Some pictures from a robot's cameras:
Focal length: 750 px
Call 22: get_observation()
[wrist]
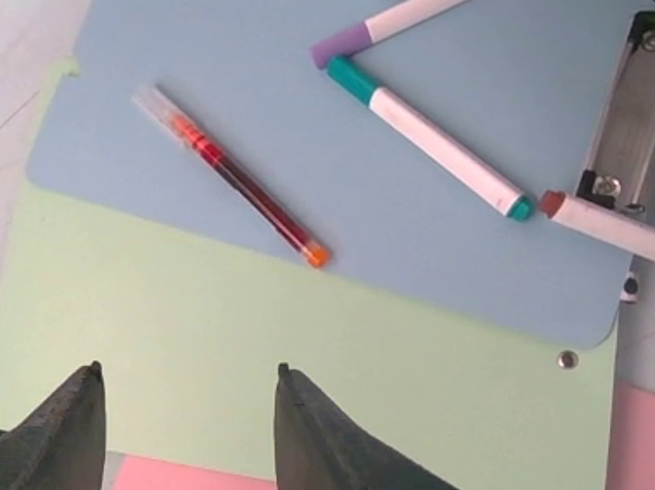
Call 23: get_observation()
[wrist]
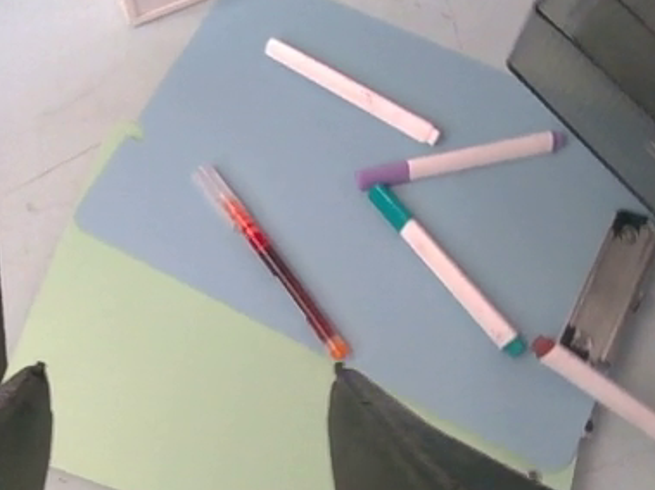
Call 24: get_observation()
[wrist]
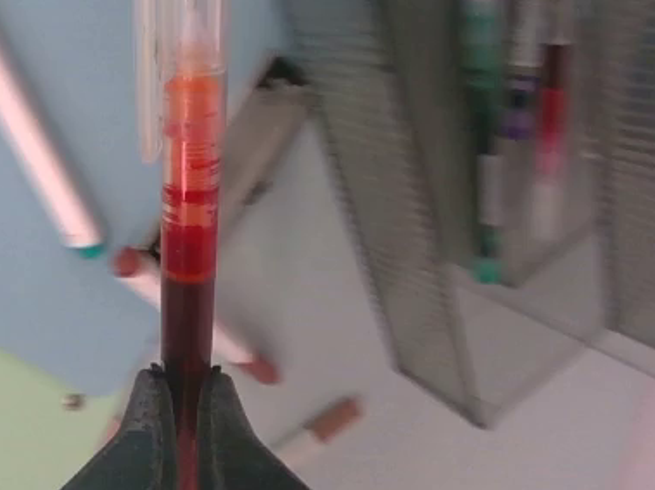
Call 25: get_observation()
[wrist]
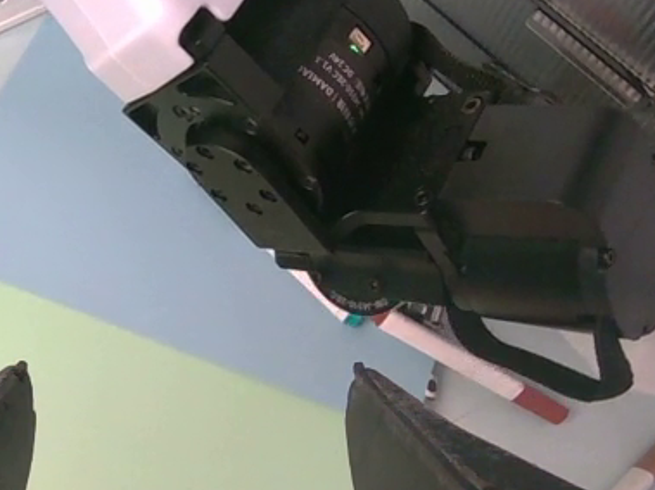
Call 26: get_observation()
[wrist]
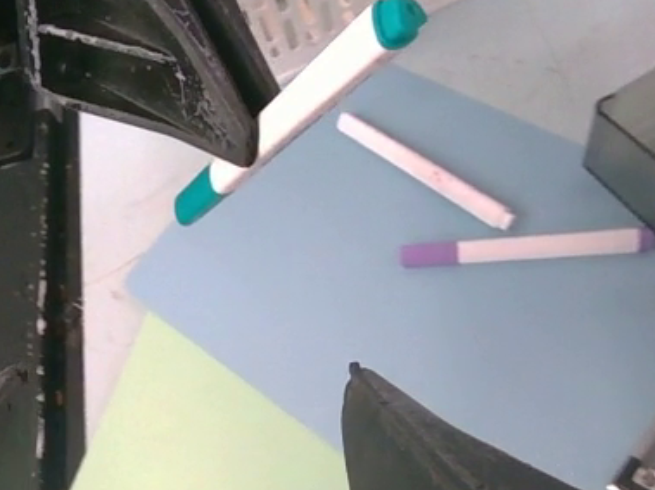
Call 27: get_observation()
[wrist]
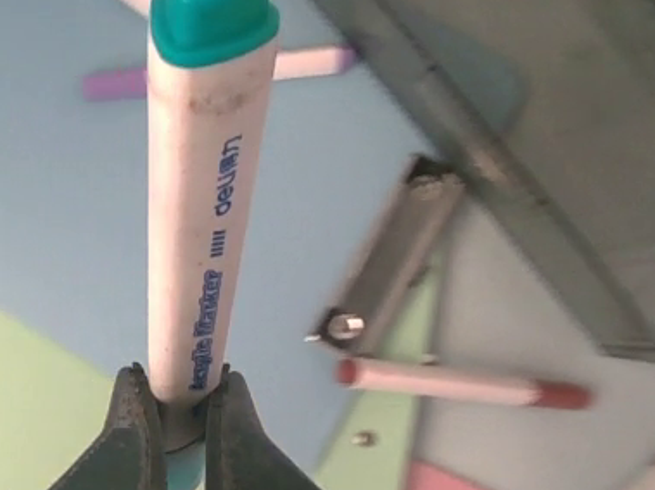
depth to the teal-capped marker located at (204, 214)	89 mm.
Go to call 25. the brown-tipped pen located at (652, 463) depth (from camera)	428 mm.
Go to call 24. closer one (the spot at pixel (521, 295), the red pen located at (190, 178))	The red pen located at (190, 178).
